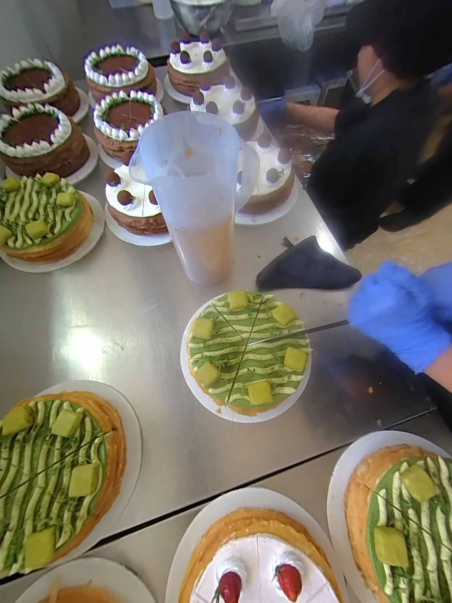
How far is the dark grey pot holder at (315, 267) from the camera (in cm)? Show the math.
Edge pixels: (256, 276), (361, 275)
Real size ≈ 20.4 cm
Apparent size = √((361 - 256)² + (276 - 275)²) = 105 px
Focal length ≈ 220 px
Distance from the camera = focal length × real size / apparent size = 220 × 20.4 / 105 = 42.7 cm
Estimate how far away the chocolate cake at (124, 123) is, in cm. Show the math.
Edge pixels: (151, 94), (108, 155)
Real size ≈ 18.2 cm
Apparent size = √((151 - 108)² + (155 - 94)²) = 75 px
Distance from the camera = focal length × real size / apparent size = 220 × 18.2 / 75 = 53.4 cm
